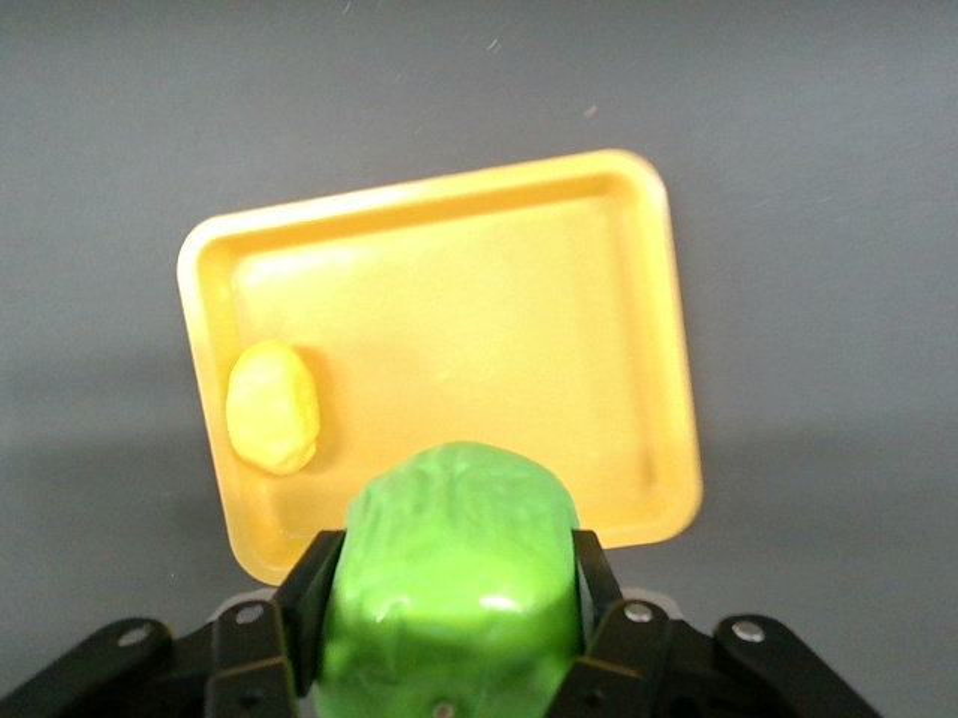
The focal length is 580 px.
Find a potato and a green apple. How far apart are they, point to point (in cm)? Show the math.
Potato: at (273, 406), depth: about 37.5 cm
Green apple: at (457, 576), depth: about 13.1 cm
Gap in the image plane: about 13.2 cm
Depth gap = 37.5 - 13.1 = 24.4 cm
Straight-line distance = sqrt(gap in the image plane^2 + depth gap^2) = sqrt(13.2^2 + 24.4^2) = 27.7 cm
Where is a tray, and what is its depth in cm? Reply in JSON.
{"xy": [479, 329], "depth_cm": 41.5}
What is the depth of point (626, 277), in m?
0.401
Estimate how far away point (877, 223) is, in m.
0.399
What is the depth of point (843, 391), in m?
0.410
